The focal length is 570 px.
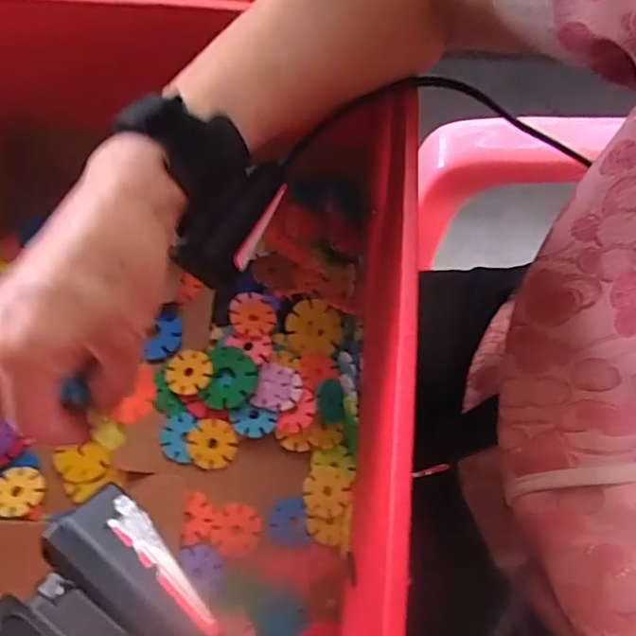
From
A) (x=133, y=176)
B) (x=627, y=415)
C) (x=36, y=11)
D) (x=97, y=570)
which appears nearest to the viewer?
(x=97, y=570)

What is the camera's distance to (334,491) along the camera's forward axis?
373 mm

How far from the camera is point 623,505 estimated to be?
23.8cm

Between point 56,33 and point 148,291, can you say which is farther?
point 56,33

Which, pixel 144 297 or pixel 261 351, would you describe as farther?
pixel 261 351

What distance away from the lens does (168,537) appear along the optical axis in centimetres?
34.6

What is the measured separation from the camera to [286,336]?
40.8cm

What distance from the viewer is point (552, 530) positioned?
25.4 cm

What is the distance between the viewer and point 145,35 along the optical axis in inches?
13.60

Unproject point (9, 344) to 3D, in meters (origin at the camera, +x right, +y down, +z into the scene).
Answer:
(-0.121, 0.010, 0.223)

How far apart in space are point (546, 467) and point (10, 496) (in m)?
0.32

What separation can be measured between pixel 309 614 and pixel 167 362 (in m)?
0.18

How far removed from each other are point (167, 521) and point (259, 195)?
0.676 ft

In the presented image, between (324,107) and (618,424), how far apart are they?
0.691 feet

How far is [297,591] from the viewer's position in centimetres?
35.0

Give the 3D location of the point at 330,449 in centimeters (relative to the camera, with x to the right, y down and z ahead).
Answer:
(0.9, 8.9, 38.7)

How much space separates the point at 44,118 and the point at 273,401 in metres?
0.26

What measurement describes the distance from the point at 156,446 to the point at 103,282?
16.9cm

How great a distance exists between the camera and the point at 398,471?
0.714 feet

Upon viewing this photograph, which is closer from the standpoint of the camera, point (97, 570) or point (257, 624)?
point (97, 570)

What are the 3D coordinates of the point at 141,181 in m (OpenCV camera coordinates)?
(-0.073, -0.056, 0.235)

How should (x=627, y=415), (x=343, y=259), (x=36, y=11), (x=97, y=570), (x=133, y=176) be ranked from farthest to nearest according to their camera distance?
1. (x=343, y=259)
2. (x=36, y=11)
3. (x=627, y=415)
4. (x=133, y=176)
5. (x=97, y=570)

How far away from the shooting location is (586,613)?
0.23 metres
